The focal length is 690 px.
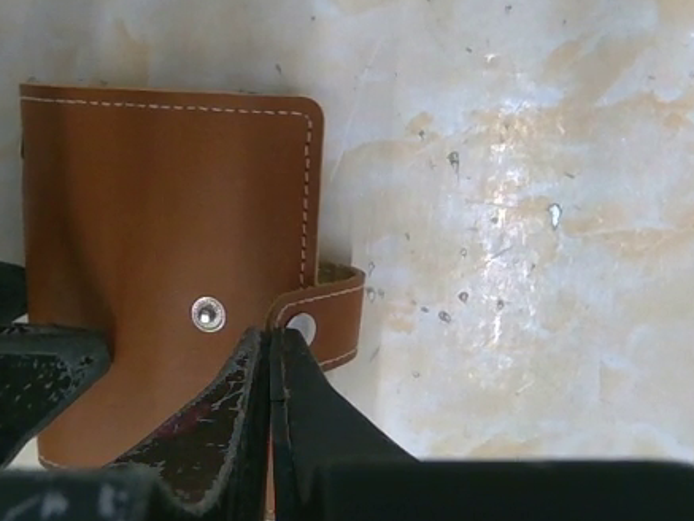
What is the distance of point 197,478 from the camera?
0.072 m

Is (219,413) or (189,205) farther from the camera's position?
(189,205)

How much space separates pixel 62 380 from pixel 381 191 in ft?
0.302

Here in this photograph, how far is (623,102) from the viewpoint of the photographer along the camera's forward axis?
0.177m

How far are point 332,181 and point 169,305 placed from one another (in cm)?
5.3

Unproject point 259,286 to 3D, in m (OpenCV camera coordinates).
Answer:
(-0.021, 0.006, 0.160)

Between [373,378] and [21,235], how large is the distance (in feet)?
0.349

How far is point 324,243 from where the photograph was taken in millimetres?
186

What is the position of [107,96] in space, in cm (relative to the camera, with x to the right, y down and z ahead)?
(-5.7, -3.9, 15.6)

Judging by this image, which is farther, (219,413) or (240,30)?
(240,30)

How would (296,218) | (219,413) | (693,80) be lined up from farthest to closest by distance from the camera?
1. (693,80)
2. (296,218)
3. (219,413)

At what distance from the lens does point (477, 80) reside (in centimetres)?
17.5

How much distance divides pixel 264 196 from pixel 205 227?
0.016 m

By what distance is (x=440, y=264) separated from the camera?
0.615 ft

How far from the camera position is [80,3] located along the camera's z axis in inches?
6.63

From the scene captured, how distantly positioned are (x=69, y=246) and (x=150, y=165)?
0.105ft

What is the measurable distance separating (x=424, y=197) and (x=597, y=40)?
0.057 m

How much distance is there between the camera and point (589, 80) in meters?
0.175

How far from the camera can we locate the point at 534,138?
7.05 inches

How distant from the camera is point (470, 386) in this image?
0.646 ft

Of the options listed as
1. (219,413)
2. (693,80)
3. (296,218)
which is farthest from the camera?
(693,80)

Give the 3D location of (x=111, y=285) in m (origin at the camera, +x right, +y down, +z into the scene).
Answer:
(-0.059, 0.006, 0.167)
